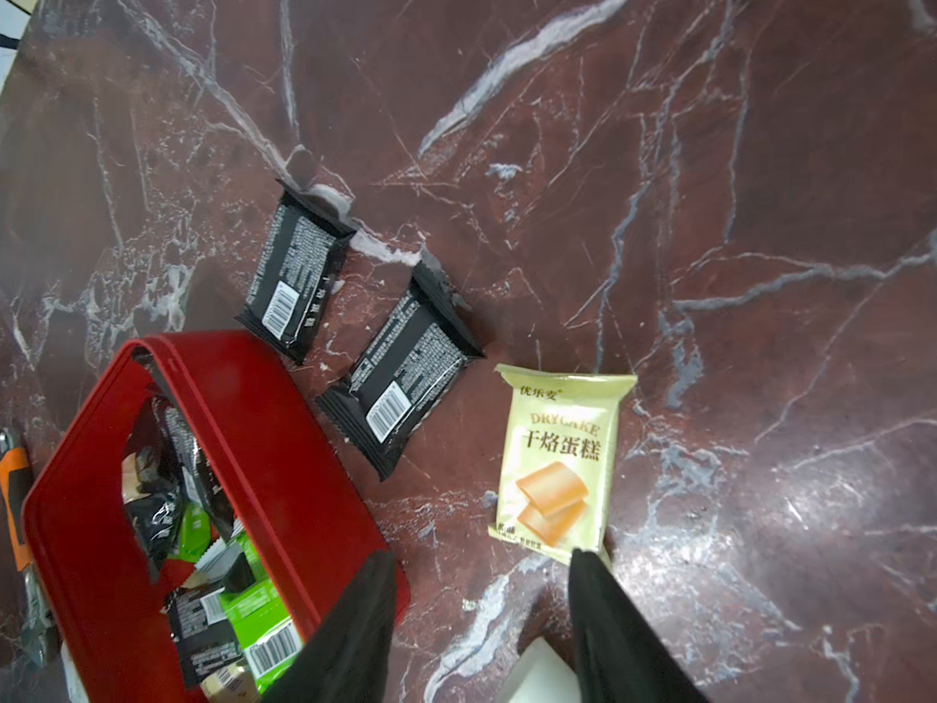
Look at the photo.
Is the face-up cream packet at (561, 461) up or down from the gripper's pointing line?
down
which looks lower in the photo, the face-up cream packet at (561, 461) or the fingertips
the fingertips
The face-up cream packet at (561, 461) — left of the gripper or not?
no
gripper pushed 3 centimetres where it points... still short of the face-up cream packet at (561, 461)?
yes
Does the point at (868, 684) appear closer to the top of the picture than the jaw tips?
no
